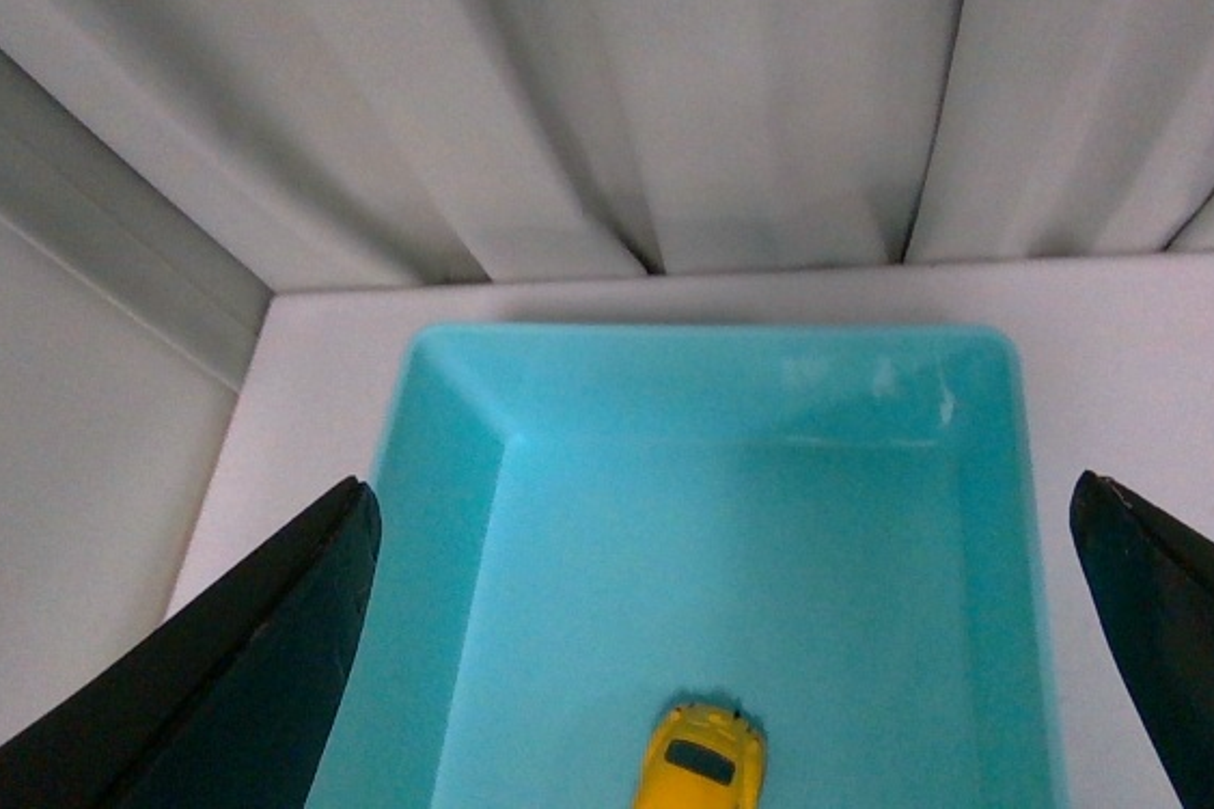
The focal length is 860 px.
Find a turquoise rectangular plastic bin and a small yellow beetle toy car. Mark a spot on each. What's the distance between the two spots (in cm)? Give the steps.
Turquoise rectangular plastic bin: at (766, 518), depth ≈ 39.6 cm
Small yellow beetle toy car: at (704, 760), depth ≈ 32.2 cm
Gap in the image plane ≈ 8.1 cm
Depth gap = 39.6 − 32.2 = 7.4 cm
Total distance = √(gap in the image plane² + depth gap²) = √(8.1² + 7.4²) = 11.0 cm
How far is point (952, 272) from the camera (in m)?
0.443
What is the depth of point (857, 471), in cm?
39.8
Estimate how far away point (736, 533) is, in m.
0.396
